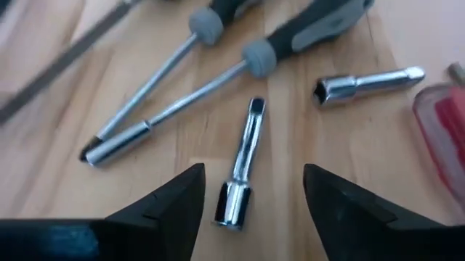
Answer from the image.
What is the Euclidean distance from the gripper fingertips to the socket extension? Approx. 0.8 centimeters.
